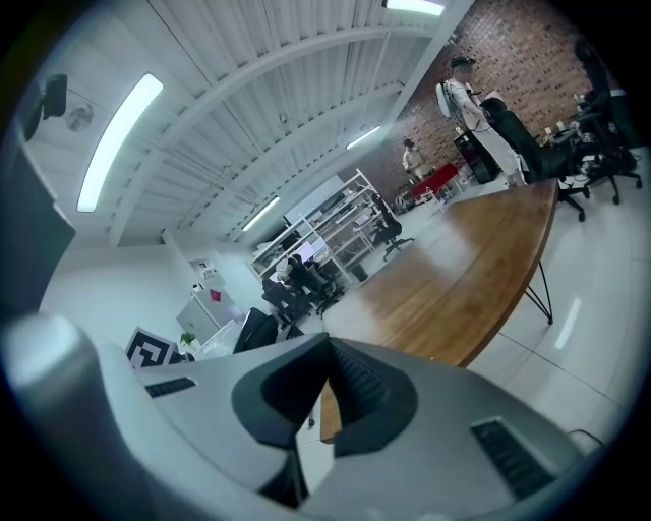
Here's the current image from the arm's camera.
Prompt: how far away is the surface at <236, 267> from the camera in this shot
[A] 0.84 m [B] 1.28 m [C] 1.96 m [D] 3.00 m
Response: [D] 3.00 m

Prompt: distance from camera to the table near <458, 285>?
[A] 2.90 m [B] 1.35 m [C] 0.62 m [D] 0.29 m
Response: [D] 0.29 m

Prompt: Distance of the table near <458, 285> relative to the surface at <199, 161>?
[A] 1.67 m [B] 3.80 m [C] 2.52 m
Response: [C] 2.52 m

